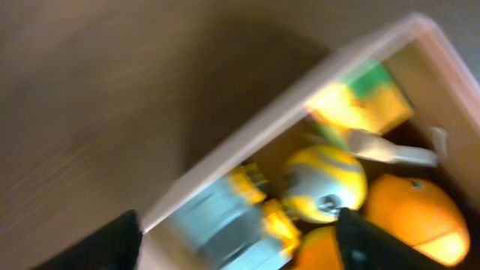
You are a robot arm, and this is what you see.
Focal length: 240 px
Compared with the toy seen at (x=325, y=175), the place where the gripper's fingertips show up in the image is lower.
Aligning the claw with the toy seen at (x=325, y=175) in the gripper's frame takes 0.061 m to the right and 0.030 m down.
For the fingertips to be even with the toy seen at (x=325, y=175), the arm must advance 0.072 m.
